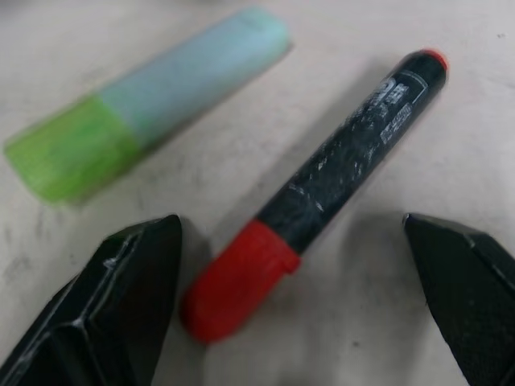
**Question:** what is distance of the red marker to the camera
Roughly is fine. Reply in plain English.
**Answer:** By my estimate, the red marker is 89 mm from the camera.

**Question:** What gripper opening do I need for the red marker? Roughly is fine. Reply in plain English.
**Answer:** The red marker is roughly 17 mm across.

